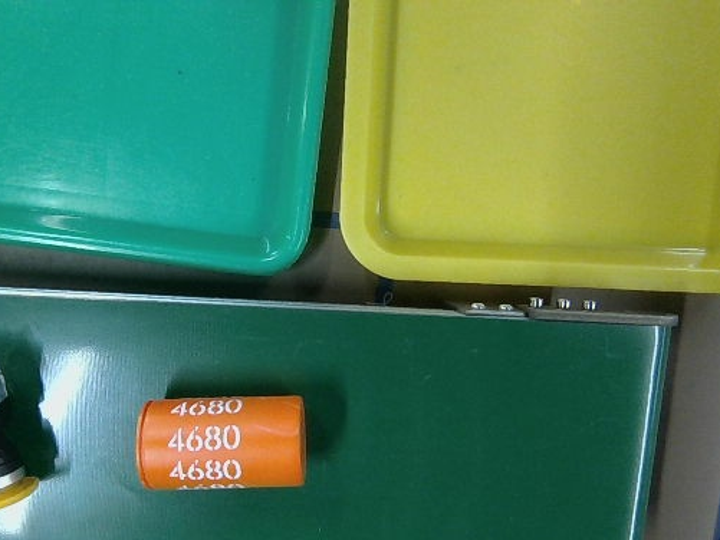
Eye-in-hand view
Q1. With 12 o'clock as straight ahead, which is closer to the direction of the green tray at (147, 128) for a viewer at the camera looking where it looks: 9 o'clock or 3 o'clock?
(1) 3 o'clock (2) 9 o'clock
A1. 2

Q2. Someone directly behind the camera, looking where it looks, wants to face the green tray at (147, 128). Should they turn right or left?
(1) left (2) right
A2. 1

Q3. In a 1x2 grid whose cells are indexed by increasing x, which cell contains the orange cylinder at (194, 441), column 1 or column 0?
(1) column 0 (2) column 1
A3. 1

